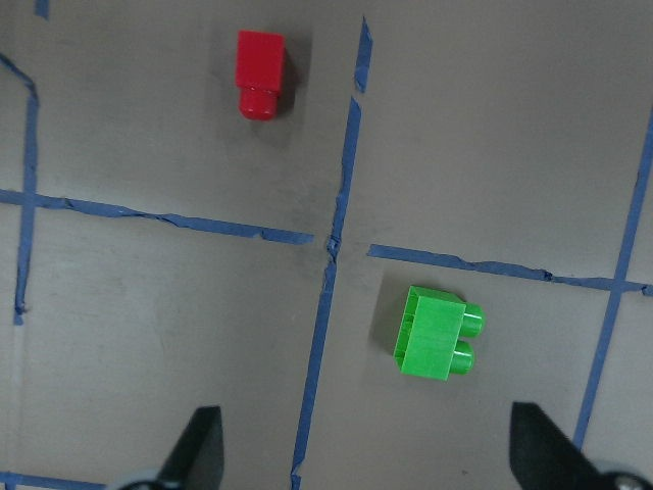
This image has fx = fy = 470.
Input: How far back from the lens is the surface at x=631, y=125?
A) 56.8 cm
B) 37.5 cm
Output: B)
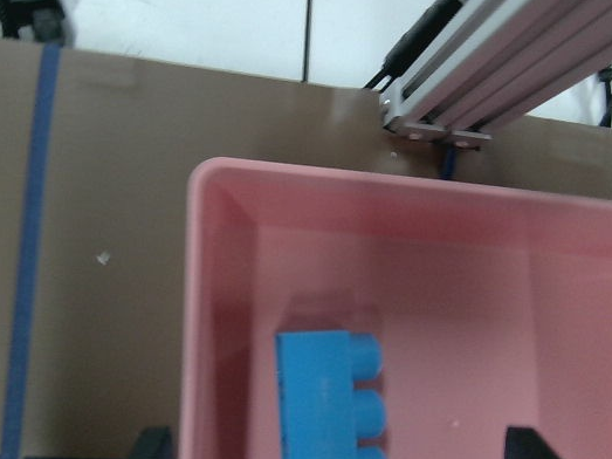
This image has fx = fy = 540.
Input: How far back from the lens is the surface at x=462, y=280?
A) 97.9 cm
B) 58.6 cm
C) 35.1 cm
D) 21.0 cm
Output: C)
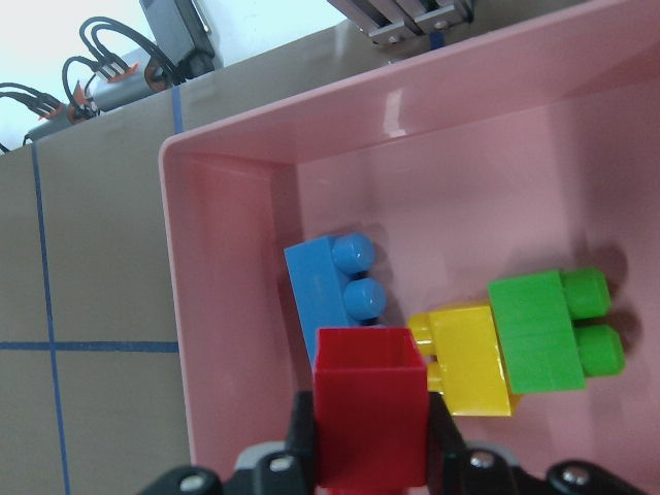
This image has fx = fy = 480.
Input: How far back from the lens is the surface at x=396, y=74?
A) 10.9 cm
B) 15.7 cm
C) 22.5 cm
D) 7.6 cm
Output: C)
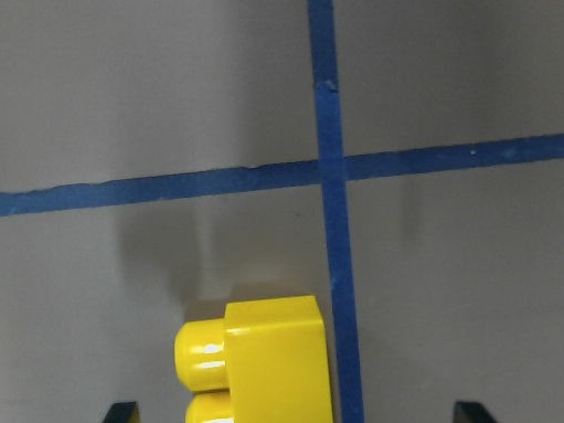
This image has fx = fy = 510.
Input: How far back from the lens is the surface at x=116, y=297?
A) 21.2 cm
B) 9.7 cm
Output: A)
